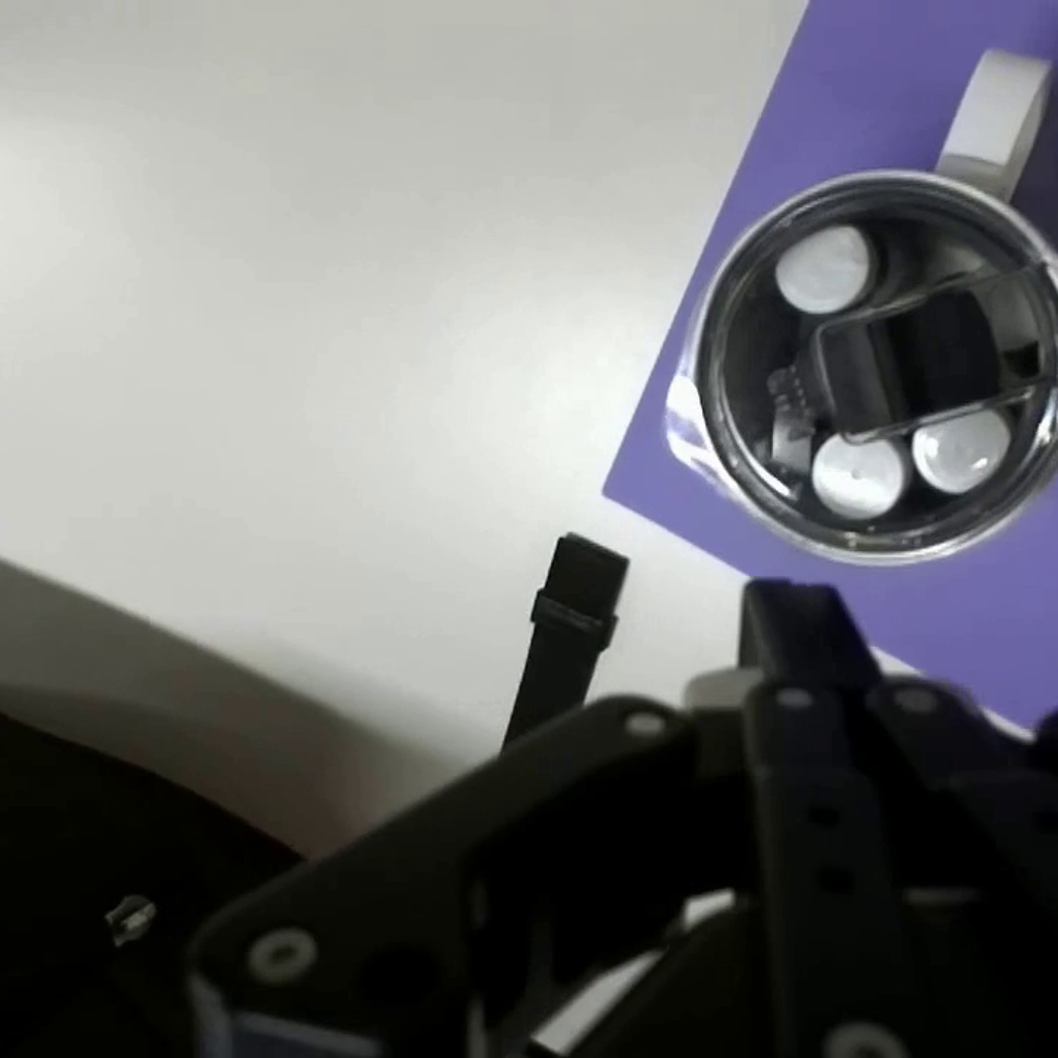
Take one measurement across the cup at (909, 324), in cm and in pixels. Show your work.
True span ≈ 8.0 cm
Endpoints: (810, 188), (1034, 495)
Apparent span = √((1034 - 810)² + (495 - 188)²) = 380 px
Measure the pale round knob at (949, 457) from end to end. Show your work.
True span ≈ 1.8 cm
Endpoints: (916, 467), (1011, 440)
Apparent span = √((1011 - 916)² + (467 - 440)²) = 99 px
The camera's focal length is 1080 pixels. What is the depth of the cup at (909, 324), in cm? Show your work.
Depth = focal length × true span / apparent span = 1080 × 8.0 / 380 = 22.7 cm
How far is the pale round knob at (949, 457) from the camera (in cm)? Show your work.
Depth = focal length × true span / apparent span = 1080 × 1.8 / 99 = 19.6 cm
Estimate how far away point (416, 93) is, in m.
0.370
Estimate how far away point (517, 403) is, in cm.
38.4
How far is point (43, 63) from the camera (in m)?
0.426
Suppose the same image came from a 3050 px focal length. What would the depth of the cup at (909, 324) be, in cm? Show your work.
Depth = focal length × true span / apparent span = 3050 × 8.0 / 380 = 64.2 cm
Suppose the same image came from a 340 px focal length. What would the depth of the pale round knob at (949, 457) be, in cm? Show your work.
Depth = focal length × true span / apparent span = 340 × 1.8 / 99 = 6.2 cm
